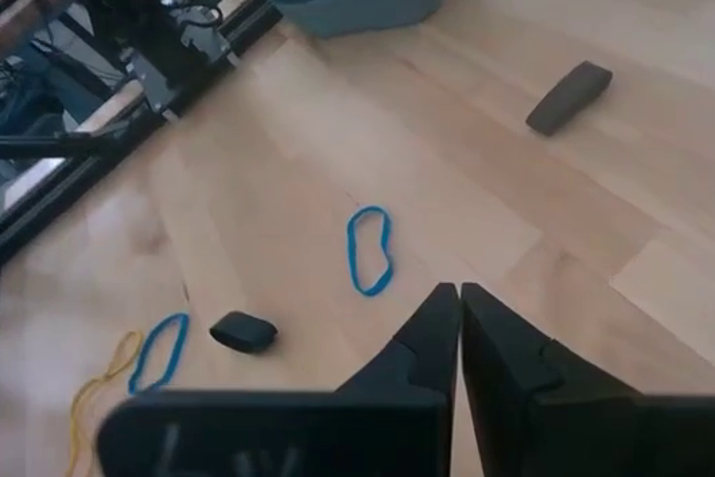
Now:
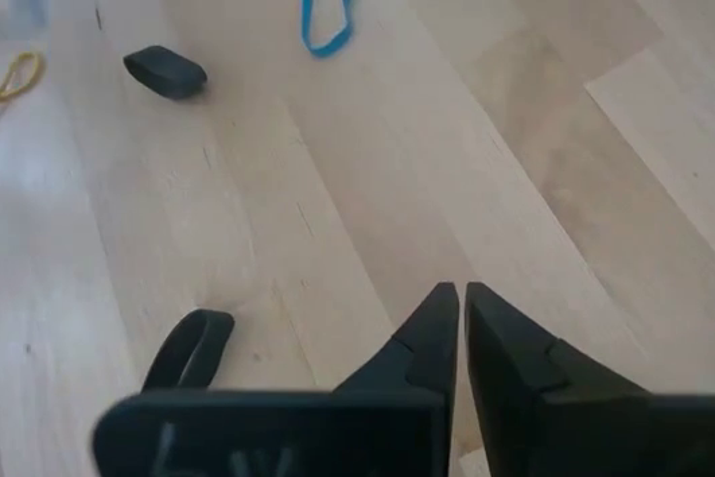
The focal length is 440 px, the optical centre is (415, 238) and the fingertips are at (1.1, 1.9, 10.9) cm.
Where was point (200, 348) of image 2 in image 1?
out of view
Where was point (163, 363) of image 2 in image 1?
out of view
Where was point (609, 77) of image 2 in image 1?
[628, 269]
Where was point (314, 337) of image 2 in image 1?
out of view
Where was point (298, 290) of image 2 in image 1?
out of view
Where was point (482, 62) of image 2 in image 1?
[513, 276]
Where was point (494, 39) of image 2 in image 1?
[518, 255]
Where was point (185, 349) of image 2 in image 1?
out of view
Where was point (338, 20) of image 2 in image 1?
[381, 264]
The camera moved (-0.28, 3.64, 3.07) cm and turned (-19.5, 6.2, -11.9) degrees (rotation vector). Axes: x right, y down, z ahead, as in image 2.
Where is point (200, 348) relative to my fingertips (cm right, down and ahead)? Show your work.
In image 1: out of view, so can't triangulate
Estimated depth: about 21.4 cm
Right of the camera = (x - centre x) * depth / focal length = (200 - 415) * 21.4 / 440 = -10.5 cm
Down from the camera = (y - centre y) * depth / focal length = (348 - 238) * 21.4 / 440 = 5.3 cm
Offset = (right, down, depth) - fingertips = (-10.5, 5.3, 21.4) - (1.1, 1.9, 10.9) = (-11.6, 3.4, 10.5) cm
Between the fingers? no
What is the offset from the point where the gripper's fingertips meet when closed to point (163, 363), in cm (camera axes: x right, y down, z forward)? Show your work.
In image 1: out of view, so can't triangulate
Estimated depth: about 21.3 cm
Right of the camera = (x - centre x) * depth / focal length = (163 - 415) * 21.3 / 440 = -12.2 cm
Down from the camera = (y - centre y) * depth / focal length = (363 - 238) * 21.3 / 440 = 6.1 cm
Offset = (right, down, depth) - fingertips = (-12.2, 6.1, 21.3) - (1.1, 1.9, 10.9) = (-13.3, 4.2, 10.4) cm
Between the fingers? no
